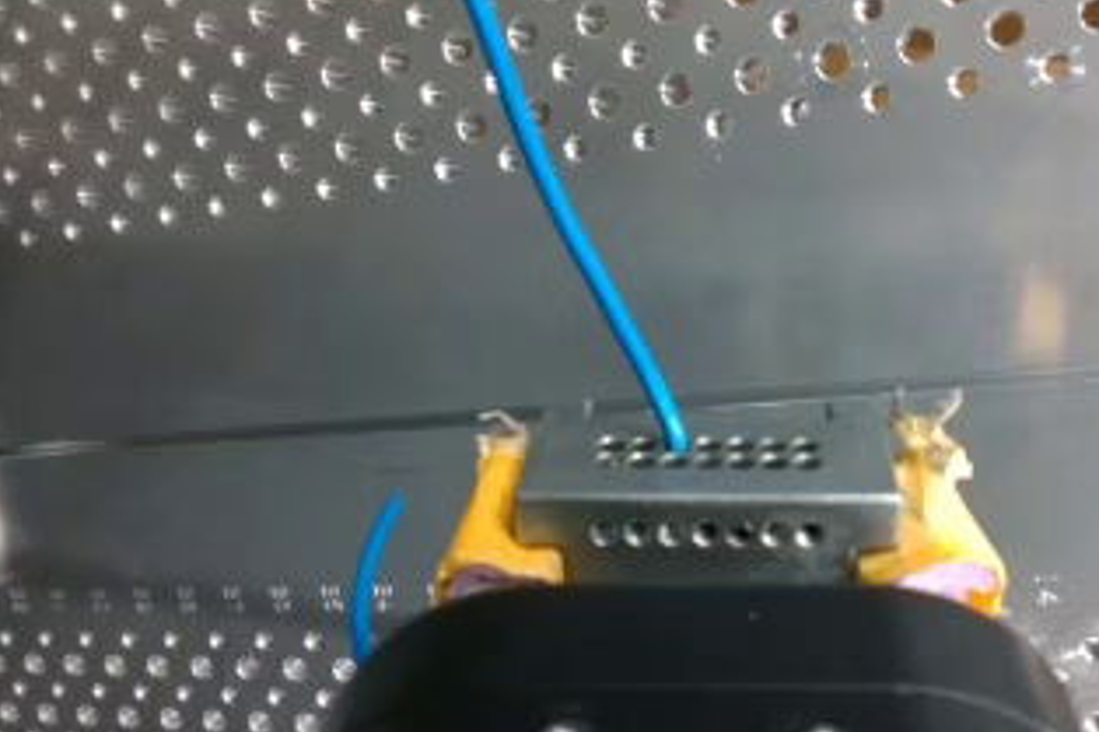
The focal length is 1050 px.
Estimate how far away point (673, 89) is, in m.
0.276
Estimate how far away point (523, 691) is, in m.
0.080
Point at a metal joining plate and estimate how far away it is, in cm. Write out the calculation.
Location: (750, 509)
Edge pixels: (518, 513), (895, 489)
Apparent size = sqrt((895 - 518)**2 + (513 - 489)**2) = 378 px
Physical size ~ 4.4 cm
Depth = focal length * physical size / apparent size = 1050 * 4.4 / 378 = 12.2 cm
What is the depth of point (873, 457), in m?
0.125
